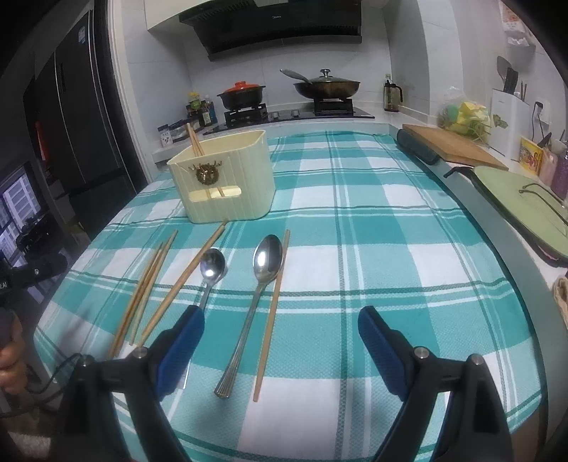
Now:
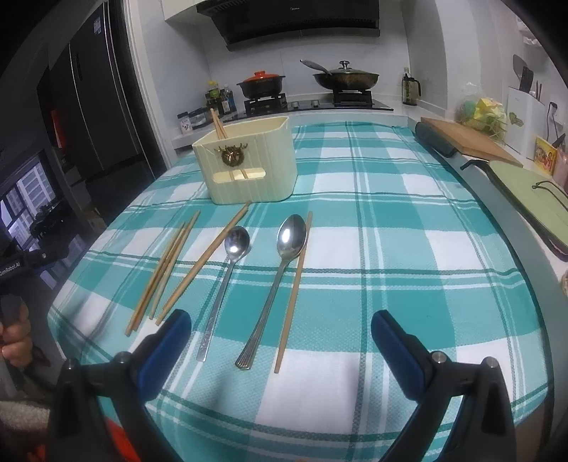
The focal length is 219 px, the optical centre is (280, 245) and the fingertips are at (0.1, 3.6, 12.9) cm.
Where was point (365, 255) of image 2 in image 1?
[344, 275]
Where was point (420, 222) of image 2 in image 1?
[402, 236]
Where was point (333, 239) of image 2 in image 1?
[311, 259]
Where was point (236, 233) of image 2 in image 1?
[211, 256]
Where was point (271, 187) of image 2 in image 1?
[247, 205]
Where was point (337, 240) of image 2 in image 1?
[316, 260]
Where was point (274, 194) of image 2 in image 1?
[251, 212]
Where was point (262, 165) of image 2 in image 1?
[237, 182]
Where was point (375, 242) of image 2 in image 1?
[355, 261]
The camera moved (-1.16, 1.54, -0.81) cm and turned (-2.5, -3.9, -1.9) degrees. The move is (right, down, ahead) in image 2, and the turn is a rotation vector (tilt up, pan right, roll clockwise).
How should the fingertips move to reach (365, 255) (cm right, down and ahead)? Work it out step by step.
Match in image 1: (344, 275)
Lens distortion: too large to triangulate
Depth ≈ 25.3 cm
Right of the camera ≈ 10.4 cm
Down from the camera ≈ 1.2 cm
Offset = (right, down, depth) − fingertips = (10.4, 1.2, 25.3) − (0.1, 3.6, 12.9) = (10.3, -2.4, 12.4) cm
Between the fingers? no
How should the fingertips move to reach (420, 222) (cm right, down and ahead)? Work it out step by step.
Match in image 1: (402, 236)
Lens distortion: too large to triangulate
Depth ≈ 27.6 cm
Right of the camera ≈ 20.9 cm
Down from the camera ≈ -3.5 cm
Offset = (right, down, depth) − fingertips = (20.9, -3.5, 27.6) − (0.1, 3.6, 12.9) = (20.8, -7.1, 14.7) cm
Between the fingers? no
